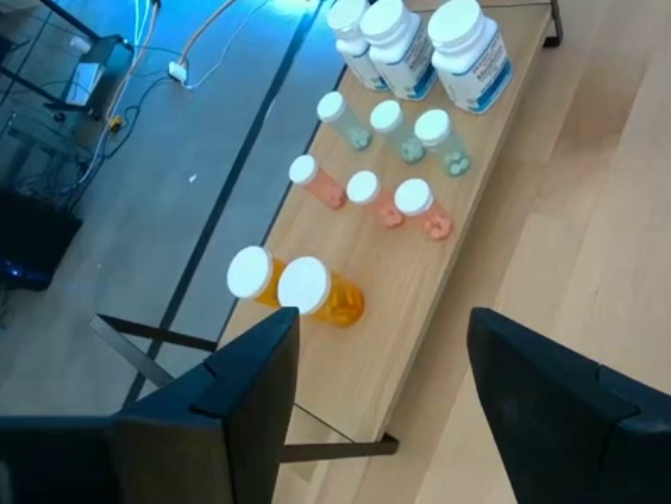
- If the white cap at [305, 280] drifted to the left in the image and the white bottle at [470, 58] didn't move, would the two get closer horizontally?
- No.
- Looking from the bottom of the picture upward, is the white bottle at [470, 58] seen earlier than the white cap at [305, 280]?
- No.
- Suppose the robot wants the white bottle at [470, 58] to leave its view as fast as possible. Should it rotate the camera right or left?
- Left.
